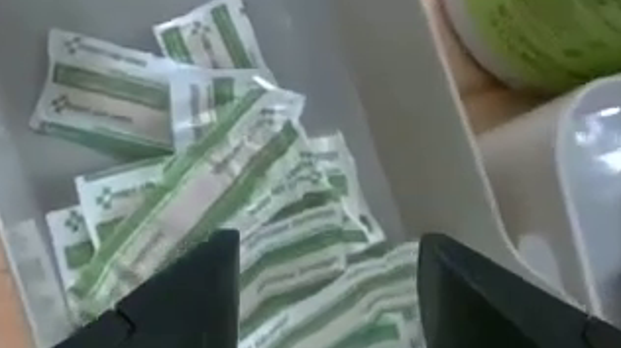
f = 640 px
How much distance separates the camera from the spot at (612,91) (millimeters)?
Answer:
206
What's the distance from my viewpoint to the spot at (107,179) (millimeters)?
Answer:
190
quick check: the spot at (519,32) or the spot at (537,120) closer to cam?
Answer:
spot at (537,120)
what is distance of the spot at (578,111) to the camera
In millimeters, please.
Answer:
190
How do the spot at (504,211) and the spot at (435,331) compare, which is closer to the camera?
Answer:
spot at (435,331)
